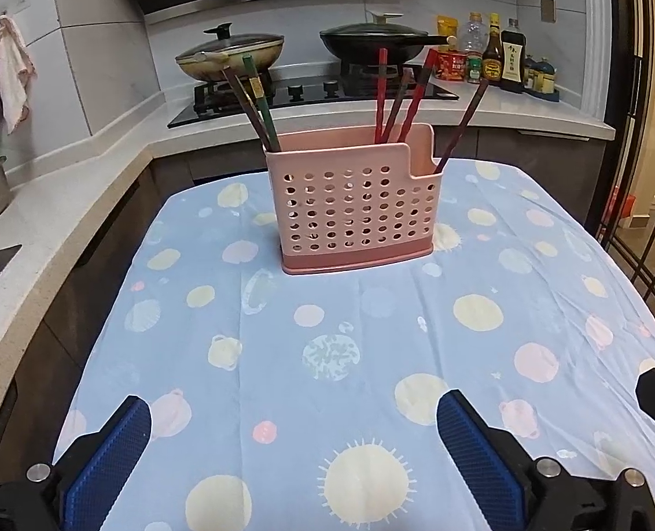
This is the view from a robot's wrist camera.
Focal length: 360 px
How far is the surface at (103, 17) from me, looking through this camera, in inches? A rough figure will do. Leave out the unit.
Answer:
27
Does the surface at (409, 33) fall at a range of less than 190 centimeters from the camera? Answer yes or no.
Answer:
yes
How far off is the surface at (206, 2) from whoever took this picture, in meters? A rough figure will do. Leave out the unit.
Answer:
0.92
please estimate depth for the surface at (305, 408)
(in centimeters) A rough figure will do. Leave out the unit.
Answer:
27
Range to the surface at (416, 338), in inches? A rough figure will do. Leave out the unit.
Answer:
13
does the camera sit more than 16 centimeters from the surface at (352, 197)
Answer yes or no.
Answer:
yes
